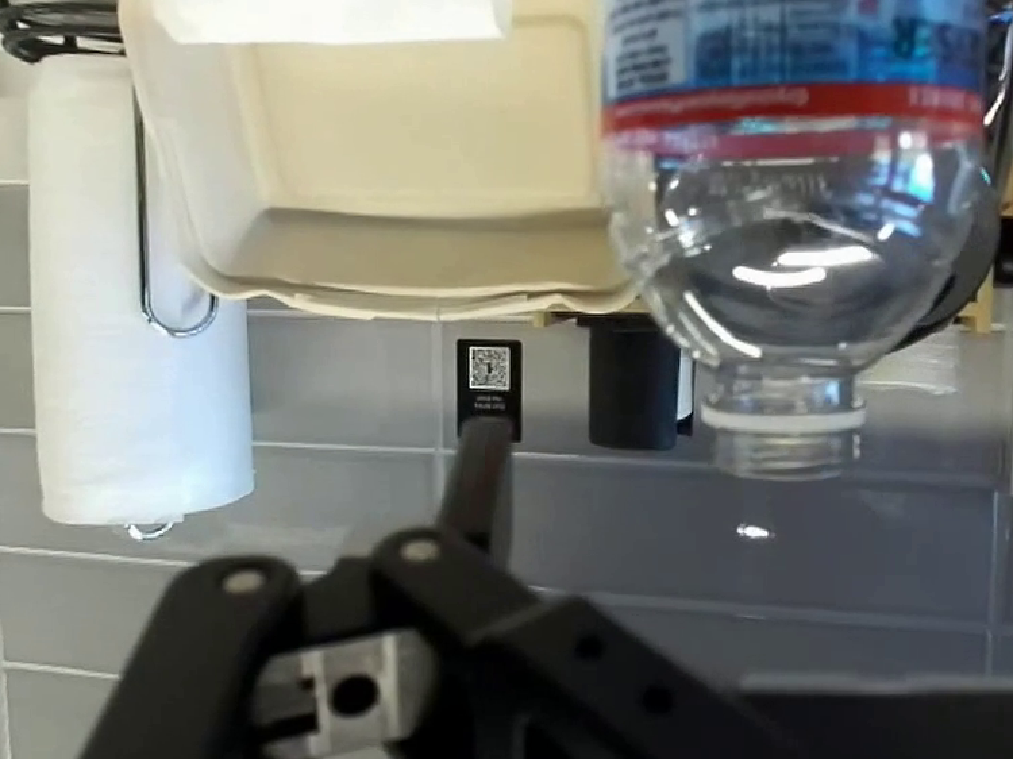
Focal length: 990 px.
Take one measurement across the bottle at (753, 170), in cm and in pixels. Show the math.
Actual size ≈ 6.1 cm
Opposite edges: (605, 170), (982, 170)
Size in the image = 982 − 605 = 377 px
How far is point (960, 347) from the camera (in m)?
0.650
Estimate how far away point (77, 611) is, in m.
0.824
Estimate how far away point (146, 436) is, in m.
0.603
